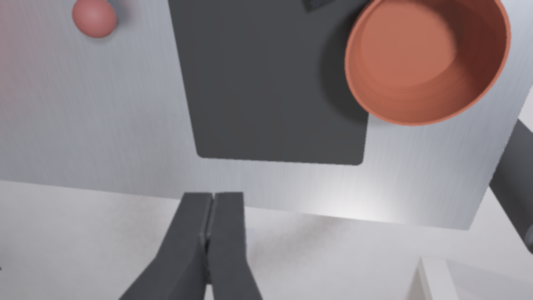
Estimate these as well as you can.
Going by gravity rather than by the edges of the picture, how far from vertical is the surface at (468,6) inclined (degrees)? Approximately 25°
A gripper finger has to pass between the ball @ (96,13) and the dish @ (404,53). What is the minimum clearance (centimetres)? Approximately 23 centimetres
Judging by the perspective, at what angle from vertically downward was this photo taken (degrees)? Approximately 34°
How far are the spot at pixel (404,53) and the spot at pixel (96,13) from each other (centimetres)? Approximately 29 centimetres
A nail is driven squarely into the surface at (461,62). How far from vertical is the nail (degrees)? Approximately 63°
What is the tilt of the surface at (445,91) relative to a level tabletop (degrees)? Approximately 71°
